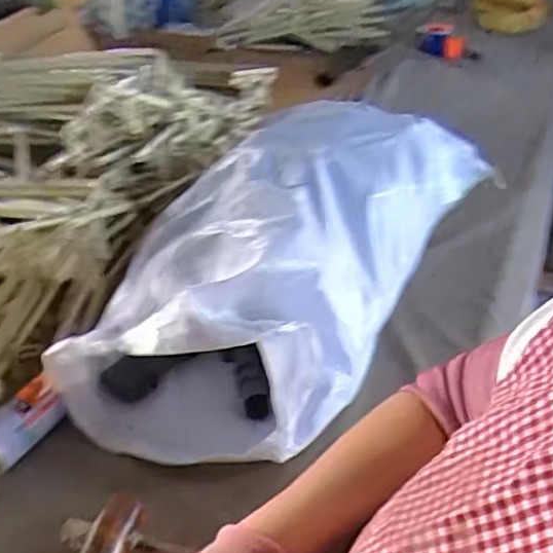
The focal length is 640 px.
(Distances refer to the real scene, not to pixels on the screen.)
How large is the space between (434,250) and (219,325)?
1.806 feet

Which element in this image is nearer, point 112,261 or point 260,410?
point 260,410

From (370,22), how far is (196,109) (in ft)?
3.625

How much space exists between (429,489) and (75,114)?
44.43 inches

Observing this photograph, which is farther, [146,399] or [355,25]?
[355,25]

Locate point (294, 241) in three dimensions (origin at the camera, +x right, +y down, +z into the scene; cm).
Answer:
(2.2, -4.3, 78.6)

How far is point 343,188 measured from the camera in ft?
2.997

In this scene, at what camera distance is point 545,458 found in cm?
24.3

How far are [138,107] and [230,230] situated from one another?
40.9 centimetres

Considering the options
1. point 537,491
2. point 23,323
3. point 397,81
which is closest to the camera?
point 537,491

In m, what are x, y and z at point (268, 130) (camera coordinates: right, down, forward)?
(-0.013, -0.233, 1.030)

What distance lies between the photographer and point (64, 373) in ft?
2.655

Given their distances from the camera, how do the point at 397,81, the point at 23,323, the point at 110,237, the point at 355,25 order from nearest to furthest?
the point at 23,323, the point at 110,237, the point at 397,81, the point at 355,25

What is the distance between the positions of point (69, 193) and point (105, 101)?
0.572 feet

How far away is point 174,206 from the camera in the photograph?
94.3 centimetres

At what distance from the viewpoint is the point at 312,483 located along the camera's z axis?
397 mm

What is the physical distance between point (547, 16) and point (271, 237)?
1584mm

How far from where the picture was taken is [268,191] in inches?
34.48

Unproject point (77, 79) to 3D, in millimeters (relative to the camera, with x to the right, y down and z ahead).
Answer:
(-398, -393, 1278)

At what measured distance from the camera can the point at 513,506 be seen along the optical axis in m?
0.239

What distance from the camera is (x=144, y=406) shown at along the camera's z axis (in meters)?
0.852

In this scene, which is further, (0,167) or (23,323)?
(0,167)

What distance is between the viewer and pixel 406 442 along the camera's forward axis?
0.407 metres
